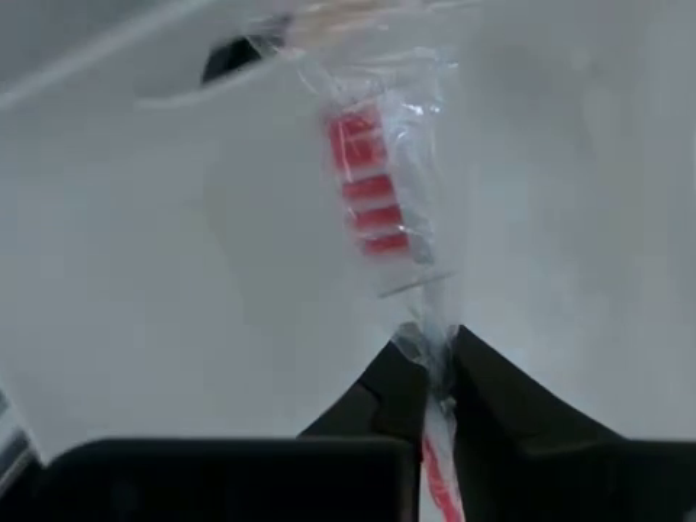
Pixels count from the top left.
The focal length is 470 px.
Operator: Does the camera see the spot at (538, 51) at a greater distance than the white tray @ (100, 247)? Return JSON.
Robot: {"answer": false}
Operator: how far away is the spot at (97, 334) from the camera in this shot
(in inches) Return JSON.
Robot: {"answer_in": 6.6}
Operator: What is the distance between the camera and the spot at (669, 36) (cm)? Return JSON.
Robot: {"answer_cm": 11.4}
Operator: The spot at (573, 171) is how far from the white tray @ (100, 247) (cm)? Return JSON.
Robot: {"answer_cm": 15.2}
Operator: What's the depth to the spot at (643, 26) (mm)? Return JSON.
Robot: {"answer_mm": 115}
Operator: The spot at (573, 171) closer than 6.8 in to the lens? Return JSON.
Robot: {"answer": true}
